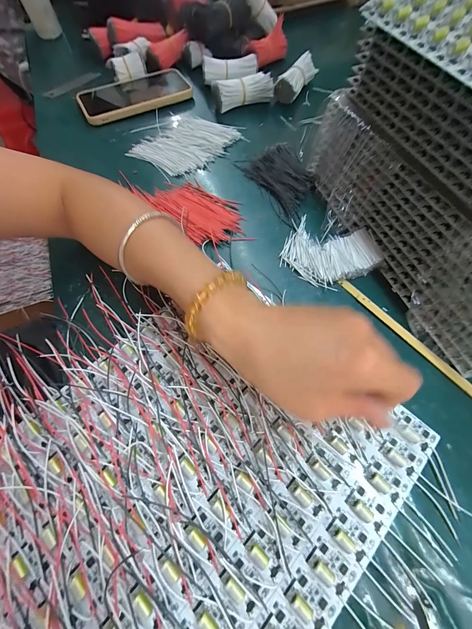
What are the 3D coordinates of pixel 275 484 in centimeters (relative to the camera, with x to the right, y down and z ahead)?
(2.8, 12.3, 19.4)

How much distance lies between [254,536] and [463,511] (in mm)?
149

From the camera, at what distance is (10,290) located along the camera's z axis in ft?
0.807

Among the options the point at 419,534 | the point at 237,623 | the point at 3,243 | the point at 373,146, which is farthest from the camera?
the point at 373,146

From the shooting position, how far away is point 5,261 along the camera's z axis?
0.239 m

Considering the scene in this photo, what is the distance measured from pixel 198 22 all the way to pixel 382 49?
37.0 cm

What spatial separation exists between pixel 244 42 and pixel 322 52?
281 mm

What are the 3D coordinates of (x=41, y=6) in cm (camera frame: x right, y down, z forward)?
(-34.7, -55.0, 47.8)

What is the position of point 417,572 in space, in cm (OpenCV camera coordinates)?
(11.9, 17.0, 17.6)

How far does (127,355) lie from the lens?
236mm

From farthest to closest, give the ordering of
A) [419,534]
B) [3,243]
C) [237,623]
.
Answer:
[3,243], [419,534], [237,623]

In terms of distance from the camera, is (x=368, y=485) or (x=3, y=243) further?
(x=3, y=243)

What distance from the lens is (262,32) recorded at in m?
0.475

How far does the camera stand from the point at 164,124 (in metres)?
0.400

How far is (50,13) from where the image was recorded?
0.484 metres

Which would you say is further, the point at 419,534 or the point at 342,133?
the point at 342,133

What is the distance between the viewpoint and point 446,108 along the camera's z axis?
0.213m

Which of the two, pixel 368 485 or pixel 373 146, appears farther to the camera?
pixel 373 146

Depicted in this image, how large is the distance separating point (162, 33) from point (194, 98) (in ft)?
0.608

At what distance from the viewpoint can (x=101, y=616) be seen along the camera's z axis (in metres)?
0.166

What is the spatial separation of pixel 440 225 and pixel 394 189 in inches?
2.30

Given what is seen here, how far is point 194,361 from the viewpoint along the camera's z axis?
23.7 centimetres

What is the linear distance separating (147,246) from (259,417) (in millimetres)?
161
